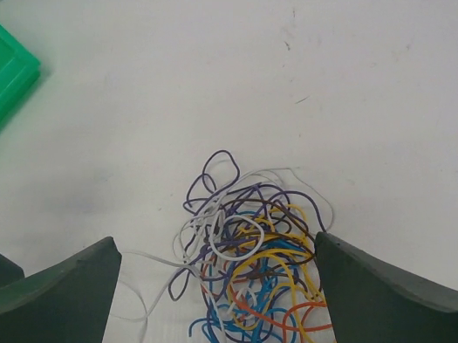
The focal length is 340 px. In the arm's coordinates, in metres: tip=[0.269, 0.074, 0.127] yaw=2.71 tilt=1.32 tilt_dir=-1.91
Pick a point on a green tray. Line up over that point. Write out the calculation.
Green tray: at (1, 74)
Going straight down, the gripper lands at: (271, 284)
Gap right in the image ≈ -0.313 m
Gap up in the image ≈ 0.272 m
Image right, in the arm's axes = (cos(yaw), sin(yaw)) = (cos(2.71), sin(2.71)) = (-0.908, 0.418)
Image up, in the arm's axes = (-sin(yaw), cos(yaw)) = (-0.418, -0.908)
Move = gap right × image right + gap up × image up = -0.313 × (-0.908, 0.418) + 0.272 × (-0.418, -0.908) = (0.171, -0.378) m
Goal = tip + move = (0.269, 0.074) + (0.171, -0.378) = (0.440, -0.304) m
Length of the move = √(0.171² + (-0.378)²) = 0.415 m
Lined up before the move (within 0.02 m)? 0.415 ≥ 0.02, so no
